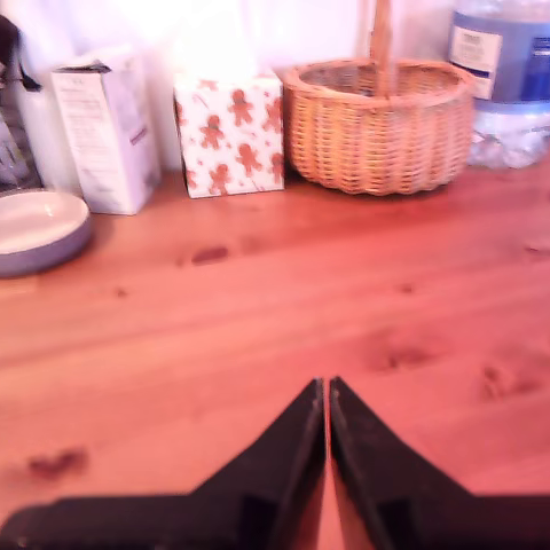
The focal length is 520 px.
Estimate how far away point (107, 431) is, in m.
0.33
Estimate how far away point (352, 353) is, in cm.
38.7
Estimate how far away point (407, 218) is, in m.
0.56
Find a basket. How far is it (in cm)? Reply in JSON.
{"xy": [380, 125], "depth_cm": 53.2}
